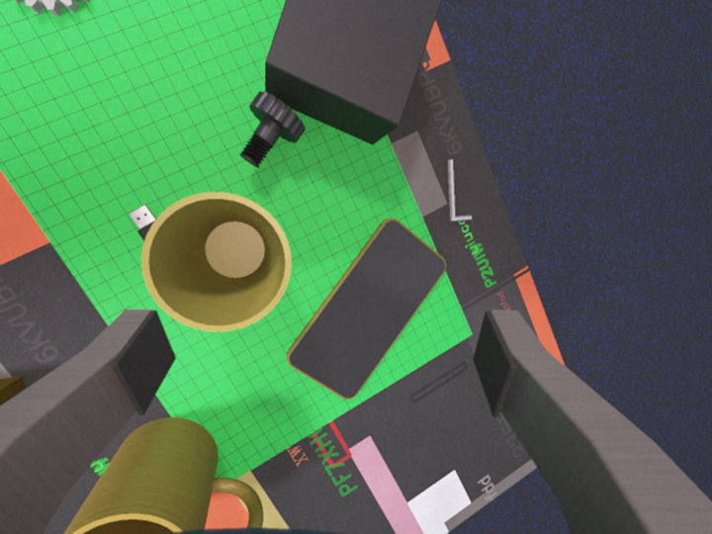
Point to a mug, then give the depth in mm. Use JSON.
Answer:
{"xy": [161, 484], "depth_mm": 203}

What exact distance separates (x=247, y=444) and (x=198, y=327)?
0.161 meters

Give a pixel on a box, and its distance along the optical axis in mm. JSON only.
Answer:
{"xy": [349, 60], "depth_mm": 213}

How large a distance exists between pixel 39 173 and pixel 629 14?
5.626 ft

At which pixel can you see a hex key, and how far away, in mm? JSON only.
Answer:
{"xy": [451, 197], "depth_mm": 302}

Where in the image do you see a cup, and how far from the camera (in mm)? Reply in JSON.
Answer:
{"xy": [216, 261], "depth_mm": 259}

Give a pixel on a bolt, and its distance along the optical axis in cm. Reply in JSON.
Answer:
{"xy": [270, 127], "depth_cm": 23.6}

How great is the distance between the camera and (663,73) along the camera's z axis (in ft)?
4.187

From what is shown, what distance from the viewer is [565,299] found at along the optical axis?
1.284 meters

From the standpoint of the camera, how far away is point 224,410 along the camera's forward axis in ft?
0.910

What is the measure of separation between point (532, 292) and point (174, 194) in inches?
12.67

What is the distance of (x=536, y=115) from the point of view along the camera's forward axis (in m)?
1.166

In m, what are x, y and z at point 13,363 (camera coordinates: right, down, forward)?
(-0.233, 0.066, 0.239)

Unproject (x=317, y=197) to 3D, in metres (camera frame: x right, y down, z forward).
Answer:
(-0.030, -0.055, 0.276)

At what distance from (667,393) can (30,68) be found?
6.794 feet

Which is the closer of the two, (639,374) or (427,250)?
(427,250)

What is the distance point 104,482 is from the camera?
0.208 metres

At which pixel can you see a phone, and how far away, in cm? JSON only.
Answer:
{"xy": [367, 310], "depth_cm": 28.9}

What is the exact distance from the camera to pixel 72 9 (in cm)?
22.1

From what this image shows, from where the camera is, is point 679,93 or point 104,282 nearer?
point 104,282

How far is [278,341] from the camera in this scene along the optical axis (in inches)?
11.09

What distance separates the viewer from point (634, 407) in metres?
1.438

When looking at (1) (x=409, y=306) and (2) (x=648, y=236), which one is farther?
(2) (x=648, y=236)
